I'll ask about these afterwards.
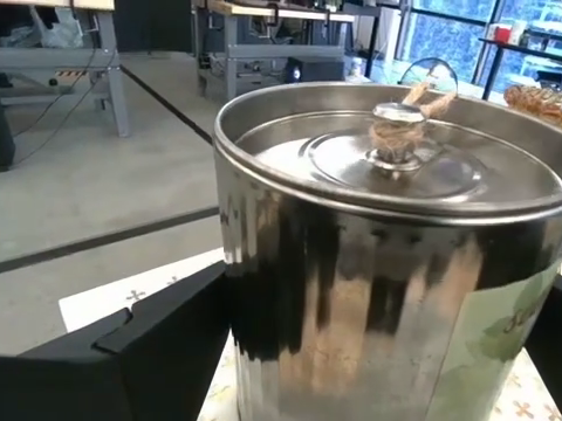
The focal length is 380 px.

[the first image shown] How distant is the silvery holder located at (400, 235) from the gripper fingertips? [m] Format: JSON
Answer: {"value_m": 0.053}
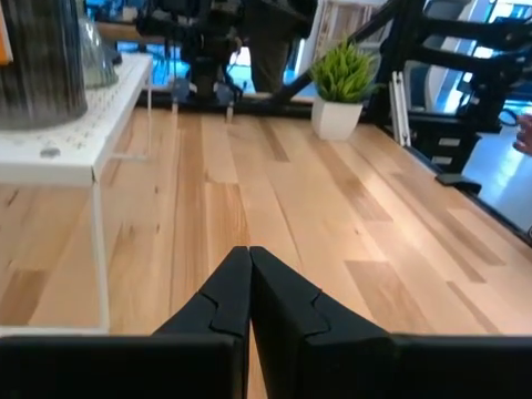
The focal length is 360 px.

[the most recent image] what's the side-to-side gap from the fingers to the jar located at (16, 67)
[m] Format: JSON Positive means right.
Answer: {"right_m": -0.125}
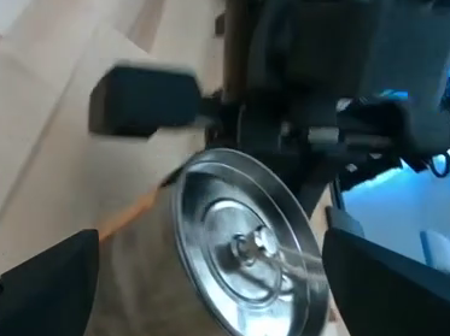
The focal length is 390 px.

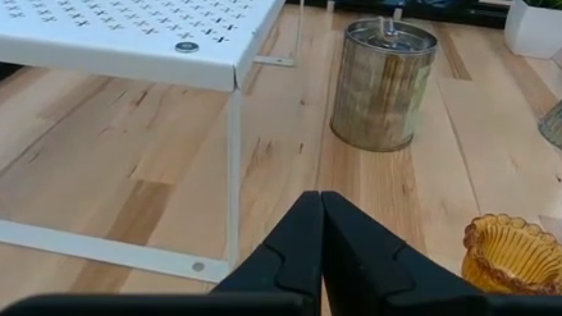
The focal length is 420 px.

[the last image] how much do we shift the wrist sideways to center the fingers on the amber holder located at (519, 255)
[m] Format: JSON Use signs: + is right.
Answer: {"right_m": 0.087}
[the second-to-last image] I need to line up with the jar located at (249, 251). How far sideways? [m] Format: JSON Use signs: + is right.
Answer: {"right_m": 0.014}
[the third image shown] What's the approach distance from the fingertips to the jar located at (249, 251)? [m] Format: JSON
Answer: {"value_m": 0.022}
